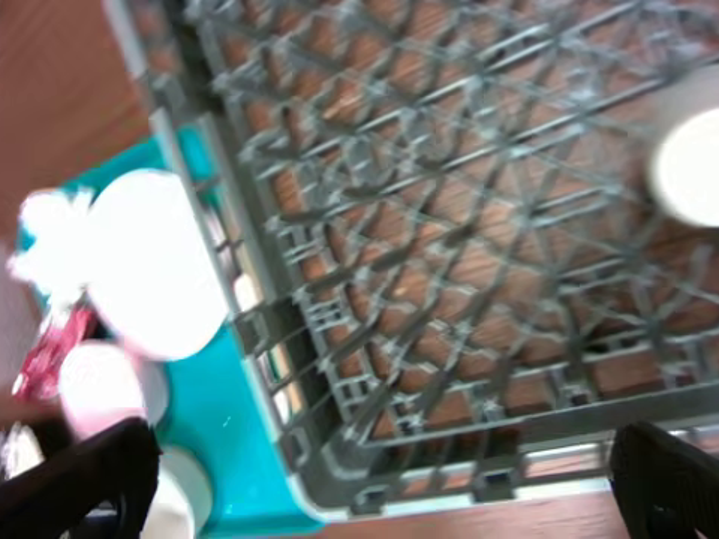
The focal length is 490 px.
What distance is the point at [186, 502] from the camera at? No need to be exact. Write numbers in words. nineteen inches
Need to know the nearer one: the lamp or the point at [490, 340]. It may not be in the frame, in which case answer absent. absent
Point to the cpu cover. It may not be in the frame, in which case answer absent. absent
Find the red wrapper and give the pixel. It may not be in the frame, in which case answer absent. [51, 352]
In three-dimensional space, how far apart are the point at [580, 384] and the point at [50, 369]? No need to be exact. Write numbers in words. twenty-one inches
